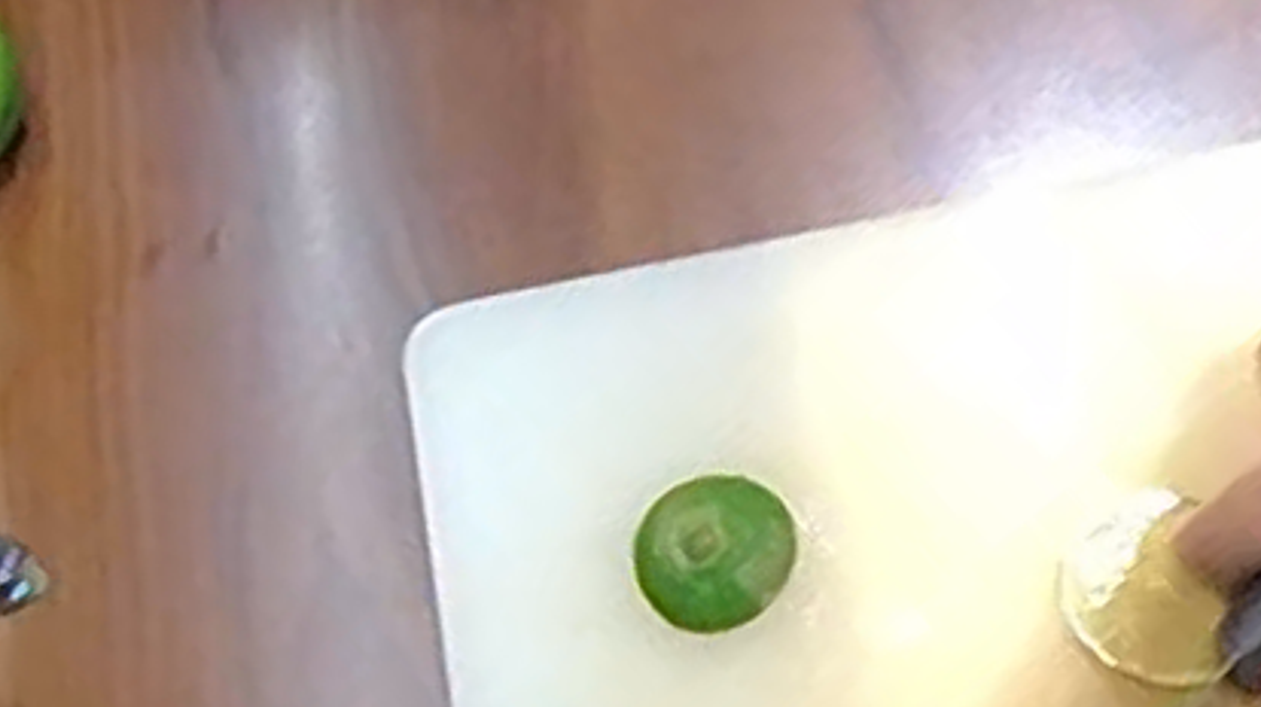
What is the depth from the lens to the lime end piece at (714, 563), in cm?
41.9
